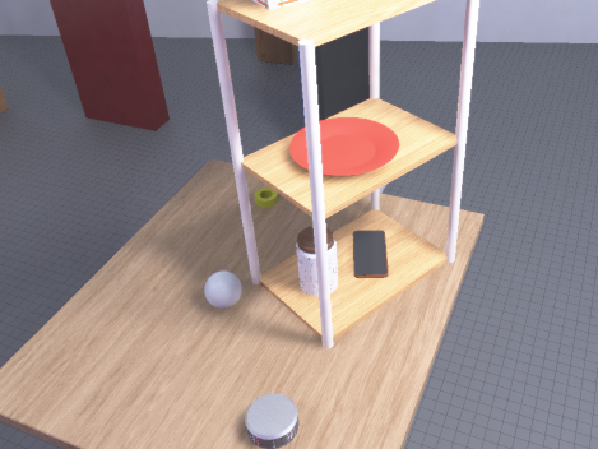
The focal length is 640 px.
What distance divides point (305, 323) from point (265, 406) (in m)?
0.215

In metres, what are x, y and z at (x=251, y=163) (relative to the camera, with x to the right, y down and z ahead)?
(-0.083, -0.107, 1.127)

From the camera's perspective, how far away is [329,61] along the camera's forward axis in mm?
2605

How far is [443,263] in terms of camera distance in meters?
1.322

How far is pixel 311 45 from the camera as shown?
811 millimetres

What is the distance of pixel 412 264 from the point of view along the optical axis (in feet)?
4.310

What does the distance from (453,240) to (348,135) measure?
0.319 metres

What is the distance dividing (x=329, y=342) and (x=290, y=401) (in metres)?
0.152

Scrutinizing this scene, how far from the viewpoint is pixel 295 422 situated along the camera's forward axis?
102.3 cm

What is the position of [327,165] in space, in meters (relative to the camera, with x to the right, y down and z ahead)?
(0.049, -0.103, 1.099)

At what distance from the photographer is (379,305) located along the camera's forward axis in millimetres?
1236

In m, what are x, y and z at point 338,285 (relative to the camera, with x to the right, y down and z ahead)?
(0.080, 0.122, 1.284)

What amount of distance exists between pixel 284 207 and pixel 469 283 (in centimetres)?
113.9

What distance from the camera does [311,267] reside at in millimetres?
1209

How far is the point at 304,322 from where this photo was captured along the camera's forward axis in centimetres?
122.5

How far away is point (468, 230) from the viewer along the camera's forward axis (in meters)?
1.402

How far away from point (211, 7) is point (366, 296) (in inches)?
24.31
